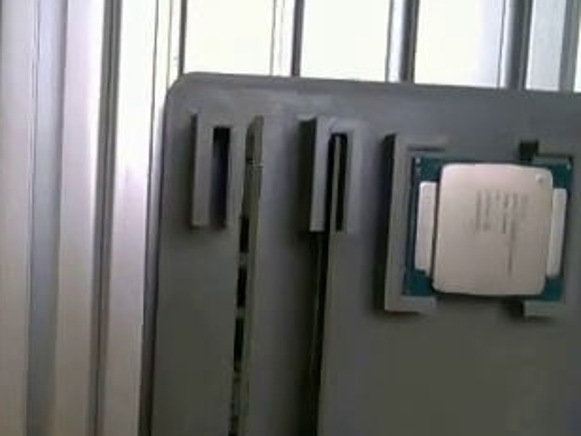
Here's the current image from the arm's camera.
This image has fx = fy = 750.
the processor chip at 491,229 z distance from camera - 0.251 m.
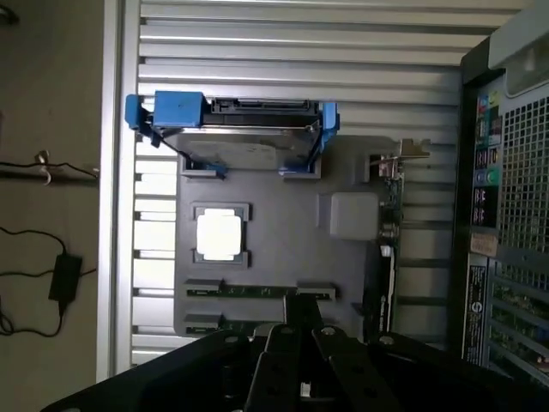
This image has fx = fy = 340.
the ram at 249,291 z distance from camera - 0.337 m.
